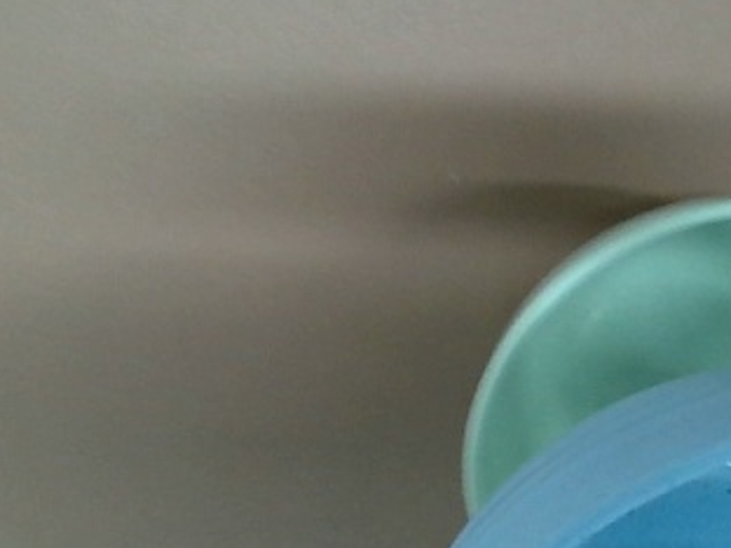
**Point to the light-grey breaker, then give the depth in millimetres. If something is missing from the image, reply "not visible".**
not visible

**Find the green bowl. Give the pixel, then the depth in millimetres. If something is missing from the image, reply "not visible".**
column 727, row 324, 258 mm

